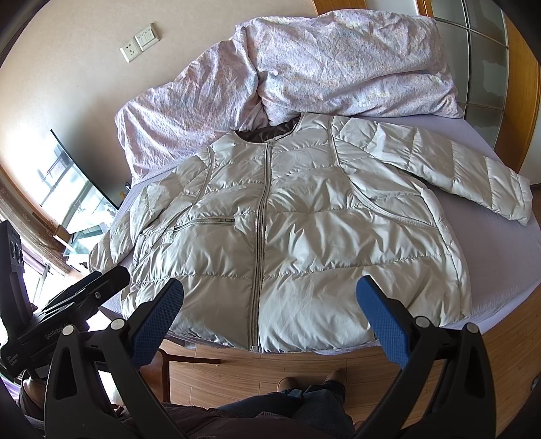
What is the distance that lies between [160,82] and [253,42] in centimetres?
41.8

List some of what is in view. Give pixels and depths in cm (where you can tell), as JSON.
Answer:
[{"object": "crumpled floral duvet", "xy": [321, 68], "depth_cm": 36.5}, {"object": "purple bed", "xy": [500, 270]}, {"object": "pale beige quilted jacket", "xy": [298, 236], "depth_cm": 27.2}]

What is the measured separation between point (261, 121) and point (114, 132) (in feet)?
2.621

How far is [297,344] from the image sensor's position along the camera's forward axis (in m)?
0.187

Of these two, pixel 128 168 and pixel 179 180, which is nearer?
pixel 179 180

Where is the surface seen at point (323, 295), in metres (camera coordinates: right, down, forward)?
(0.058, 0.084, 0.211)

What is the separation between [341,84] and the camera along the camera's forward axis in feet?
1.220

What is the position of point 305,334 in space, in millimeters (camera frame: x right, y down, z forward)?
(36, 120, 189)

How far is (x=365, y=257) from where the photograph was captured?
225 millimetres

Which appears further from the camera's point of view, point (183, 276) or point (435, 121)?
point (435, 121)

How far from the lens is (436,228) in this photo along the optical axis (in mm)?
198

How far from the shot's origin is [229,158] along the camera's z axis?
1.515 ft

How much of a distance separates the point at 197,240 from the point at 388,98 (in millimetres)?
497

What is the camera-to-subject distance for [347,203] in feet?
0.930

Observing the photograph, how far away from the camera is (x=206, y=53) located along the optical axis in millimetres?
392

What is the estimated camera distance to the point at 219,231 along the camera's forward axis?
0.298 m

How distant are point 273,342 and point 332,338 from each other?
6.4 cm

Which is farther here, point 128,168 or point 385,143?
point 128,168
